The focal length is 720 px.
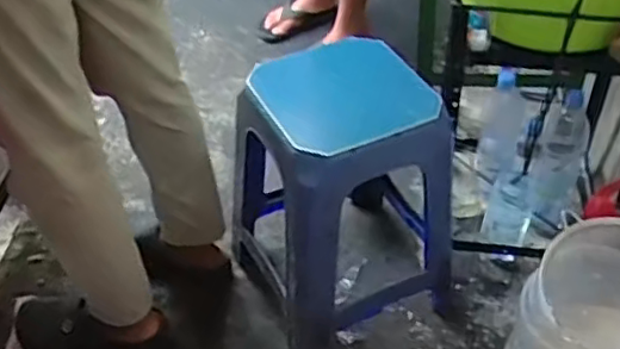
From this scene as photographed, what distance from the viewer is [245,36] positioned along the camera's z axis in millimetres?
2113

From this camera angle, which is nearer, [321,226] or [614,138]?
[321,226]

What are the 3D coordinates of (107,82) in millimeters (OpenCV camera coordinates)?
(-301, -137, 1099)

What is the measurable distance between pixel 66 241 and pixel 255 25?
122.1cm

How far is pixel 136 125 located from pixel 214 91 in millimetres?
786

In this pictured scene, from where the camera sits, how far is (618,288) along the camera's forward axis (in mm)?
1056

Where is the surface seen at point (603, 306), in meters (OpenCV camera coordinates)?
(0.448, 0.202, 1.072)

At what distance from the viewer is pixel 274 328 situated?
1347mm

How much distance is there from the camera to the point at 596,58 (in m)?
1.043

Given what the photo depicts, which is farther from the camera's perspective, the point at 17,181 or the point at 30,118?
the point at 17,181

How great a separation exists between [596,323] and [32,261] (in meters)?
1.064

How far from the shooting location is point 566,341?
0.942 meters

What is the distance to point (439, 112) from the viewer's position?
3.629 ft

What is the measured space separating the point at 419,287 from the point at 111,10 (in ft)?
2.336

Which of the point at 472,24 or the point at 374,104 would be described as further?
the point at 374,104

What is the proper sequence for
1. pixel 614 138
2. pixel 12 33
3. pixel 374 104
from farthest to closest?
1. pixel 614 138
2. pixel 374 104
3. pixel 12 33

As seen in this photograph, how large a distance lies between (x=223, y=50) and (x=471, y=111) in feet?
2.345

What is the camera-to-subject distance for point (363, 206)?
4.925ft

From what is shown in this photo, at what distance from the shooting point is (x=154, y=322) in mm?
1278

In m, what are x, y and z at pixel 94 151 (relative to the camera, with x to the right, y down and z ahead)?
(-0.292, -0.031, 1.000)

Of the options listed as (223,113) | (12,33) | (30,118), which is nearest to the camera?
(12,33)

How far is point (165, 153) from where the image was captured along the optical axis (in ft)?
3.915

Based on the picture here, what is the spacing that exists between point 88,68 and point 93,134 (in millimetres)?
130
